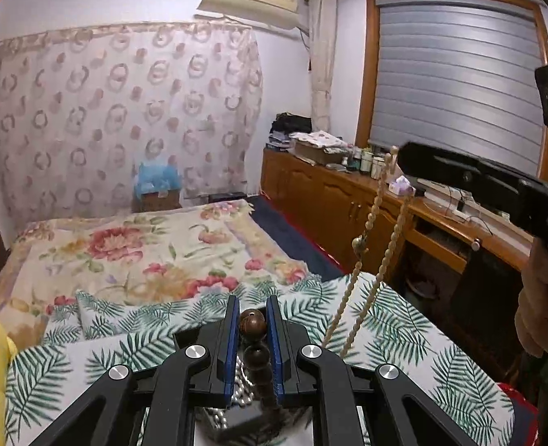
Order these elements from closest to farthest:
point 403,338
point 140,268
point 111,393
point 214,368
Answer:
point 111,393, point 214,368, point 403,338, point 140,268

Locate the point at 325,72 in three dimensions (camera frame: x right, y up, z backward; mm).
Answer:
(479, 1335, -1909)

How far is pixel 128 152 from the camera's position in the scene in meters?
1.664

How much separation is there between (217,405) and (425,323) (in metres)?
0.459

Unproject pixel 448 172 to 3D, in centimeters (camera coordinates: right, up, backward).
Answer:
(8.6, 2.6, -10.1)

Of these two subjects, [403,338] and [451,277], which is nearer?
[403,338]

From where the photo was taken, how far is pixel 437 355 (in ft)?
1.025

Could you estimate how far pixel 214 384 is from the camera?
0.212ft

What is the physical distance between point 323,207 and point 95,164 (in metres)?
1.752

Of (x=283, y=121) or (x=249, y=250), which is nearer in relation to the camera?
(x=249, y=250)

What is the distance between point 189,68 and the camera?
5.396 ft

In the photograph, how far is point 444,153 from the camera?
0.105 metres

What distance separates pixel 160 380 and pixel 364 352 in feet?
1.126

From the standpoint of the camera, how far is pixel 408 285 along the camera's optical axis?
1.481 metres

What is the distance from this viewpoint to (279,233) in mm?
1253

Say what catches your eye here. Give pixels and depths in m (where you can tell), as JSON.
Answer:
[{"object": "pale bead strand", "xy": [374, 210]}, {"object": "leaf-print bedding", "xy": [397, 330], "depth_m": 0.366}]

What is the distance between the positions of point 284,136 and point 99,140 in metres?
1.535

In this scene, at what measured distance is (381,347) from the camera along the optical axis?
331 millimetres
